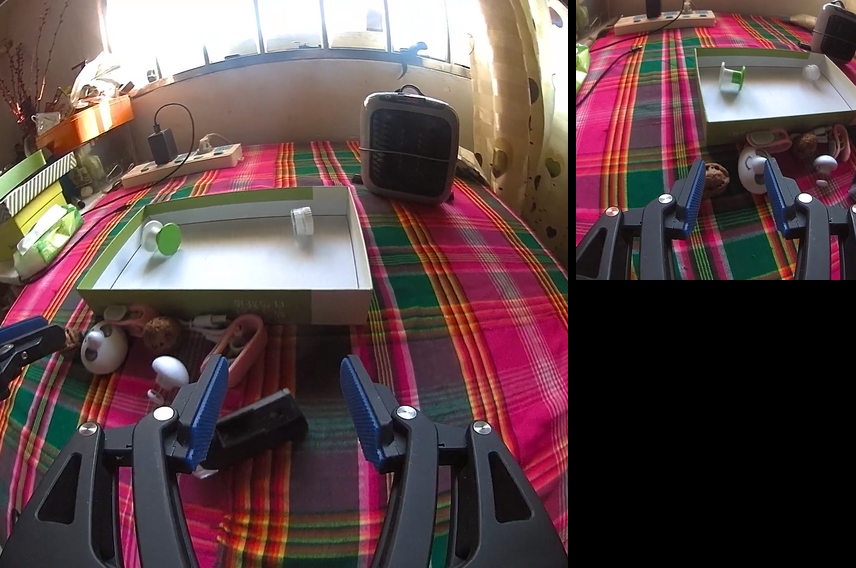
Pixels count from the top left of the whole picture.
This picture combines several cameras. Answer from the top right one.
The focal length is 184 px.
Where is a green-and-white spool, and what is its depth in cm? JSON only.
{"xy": [733, 76], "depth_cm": 22.7}
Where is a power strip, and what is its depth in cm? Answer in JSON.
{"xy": [664, 21], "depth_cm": 36.5}
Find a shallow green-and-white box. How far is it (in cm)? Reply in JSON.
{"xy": [778, 120], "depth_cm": 17.3}
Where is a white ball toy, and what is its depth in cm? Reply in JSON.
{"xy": [753, 170], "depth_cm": 14.7}
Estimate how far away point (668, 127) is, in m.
0.191
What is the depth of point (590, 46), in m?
0.313
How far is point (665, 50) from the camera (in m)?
0.307
